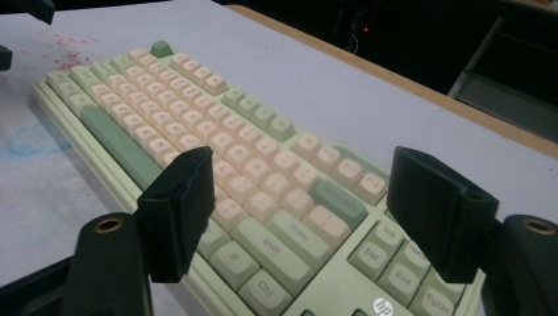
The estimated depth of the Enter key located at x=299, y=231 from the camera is 16.8 cm.
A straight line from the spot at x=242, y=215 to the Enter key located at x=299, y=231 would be 3.5 cm long.
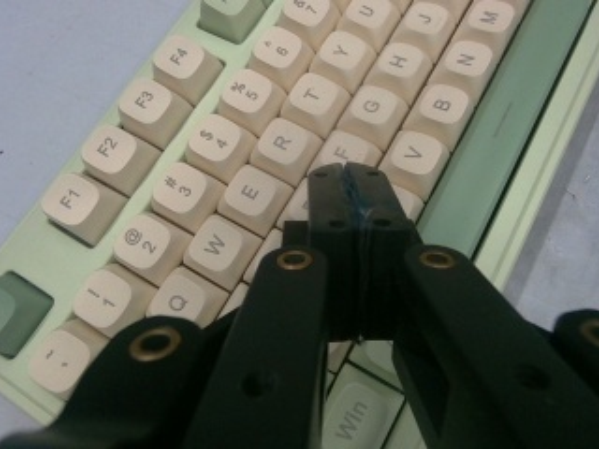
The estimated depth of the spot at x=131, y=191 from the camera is 13.2 cm.
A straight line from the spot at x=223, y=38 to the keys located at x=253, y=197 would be 6.5 cm long.
